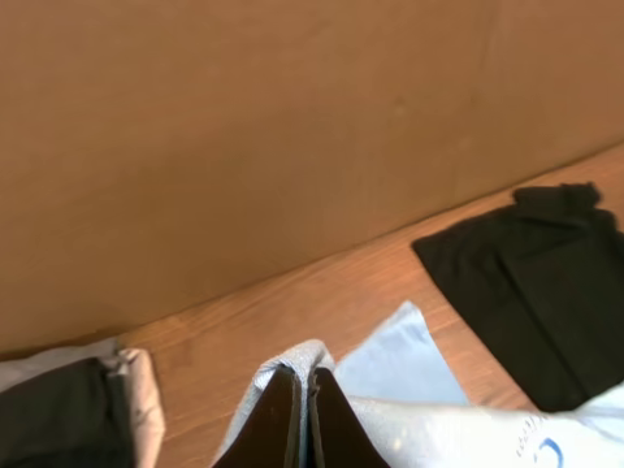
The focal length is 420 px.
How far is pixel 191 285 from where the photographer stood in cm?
56.5

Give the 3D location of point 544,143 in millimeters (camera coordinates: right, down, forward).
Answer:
(326, -127, 594)

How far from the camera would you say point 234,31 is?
0.989 ft

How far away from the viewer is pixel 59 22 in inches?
10.03

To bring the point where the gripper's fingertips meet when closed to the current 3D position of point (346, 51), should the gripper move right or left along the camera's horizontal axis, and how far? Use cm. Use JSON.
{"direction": "right", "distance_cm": 3.1}

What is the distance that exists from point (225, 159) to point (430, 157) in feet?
0.858

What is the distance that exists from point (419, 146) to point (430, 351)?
257mm

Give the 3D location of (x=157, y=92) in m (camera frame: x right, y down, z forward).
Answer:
(-0.117, -0.107, 0.317)

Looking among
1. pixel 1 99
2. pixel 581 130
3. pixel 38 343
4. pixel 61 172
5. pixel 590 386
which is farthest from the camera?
pixel 581 130

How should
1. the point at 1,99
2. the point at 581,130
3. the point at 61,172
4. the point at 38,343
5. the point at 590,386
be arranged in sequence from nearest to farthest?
the point at 1,99 → the point at 61,172 → the point at 590,386 → the point at 38,343 → the point at 581,130

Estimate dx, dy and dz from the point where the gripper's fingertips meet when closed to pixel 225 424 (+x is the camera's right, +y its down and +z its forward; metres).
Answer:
(-0.105, 0.203, 0.427)

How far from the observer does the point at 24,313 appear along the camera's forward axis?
48.1cm

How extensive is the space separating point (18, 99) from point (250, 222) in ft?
0.850

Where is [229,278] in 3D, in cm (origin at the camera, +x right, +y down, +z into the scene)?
(-11.5, 6.3, 58.8)

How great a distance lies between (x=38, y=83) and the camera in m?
0.279

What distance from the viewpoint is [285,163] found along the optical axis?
0.434m

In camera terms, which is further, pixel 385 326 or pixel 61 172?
pixel 385 326

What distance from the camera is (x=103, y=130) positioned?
0.326 meters

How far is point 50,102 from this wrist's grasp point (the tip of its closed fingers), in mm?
296

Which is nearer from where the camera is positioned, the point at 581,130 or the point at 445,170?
the point at 445,170

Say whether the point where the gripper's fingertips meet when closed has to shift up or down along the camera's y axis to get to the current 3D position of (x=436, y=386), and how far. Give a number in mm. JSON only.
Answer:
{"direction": "down", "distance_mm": 151}

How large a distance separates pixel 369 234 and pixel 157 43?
1.348 ft

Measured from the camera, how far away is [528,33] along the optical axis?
1.362 ft

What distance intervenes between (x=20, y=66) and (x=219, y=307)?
41.0cm

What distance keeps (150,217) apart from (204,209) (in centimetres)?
5.5

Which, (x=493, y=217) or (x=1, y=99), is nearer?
(x=1, y=99)

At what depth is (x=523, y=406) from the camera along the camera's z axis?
1.601ft
